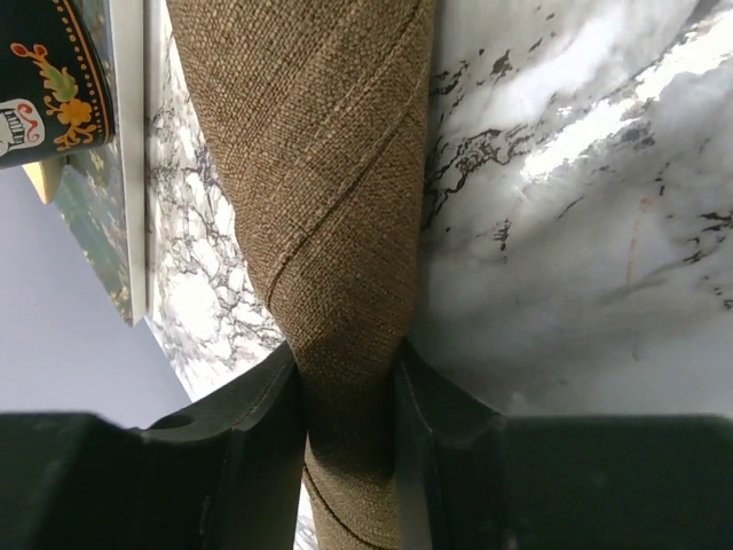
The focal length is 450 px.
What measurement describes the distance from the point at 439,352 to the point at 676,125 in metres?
0.087

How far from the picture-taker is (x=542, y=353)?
0.109 meters

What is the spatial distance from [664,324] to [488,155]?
0.160 ft

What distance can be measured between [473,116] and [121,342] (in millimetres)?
529

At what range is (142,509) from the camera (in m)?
0.043

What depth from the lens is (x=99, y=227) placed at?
44.3 cm

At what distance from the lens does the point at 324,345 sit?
10.7 centimetres

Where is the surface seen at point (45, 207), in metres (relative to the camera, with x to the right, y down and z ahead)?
(-0.380, -0.085, 0.520)

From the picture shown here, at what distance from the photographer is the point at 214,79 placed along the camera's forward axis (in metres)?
0.091

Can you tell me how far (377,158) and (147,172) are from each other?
237 millimetres

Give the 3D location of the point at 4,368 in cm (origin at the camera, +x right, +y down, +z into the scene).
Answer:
(-37.9, 9.1, 46.0)

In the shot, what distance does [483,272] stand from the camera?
0.369 feet

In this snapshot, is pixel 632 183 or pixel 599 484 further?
pixel 632 183

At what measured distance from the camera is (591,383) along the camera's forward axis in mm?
103

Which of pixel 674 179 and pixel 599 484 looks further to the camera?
pixel 674 179

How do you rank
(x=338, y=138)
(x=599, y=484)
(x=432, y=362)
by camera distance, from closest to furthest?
(x=599, y=484)
(x=338, y=138)
(x=432, y=362)

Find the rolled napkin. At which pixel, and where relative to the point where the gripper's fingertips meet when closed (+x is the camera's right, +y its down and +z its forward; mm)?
(309, 195), offset (-6, -36, -56)

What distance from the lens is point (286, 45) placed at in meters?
0.082
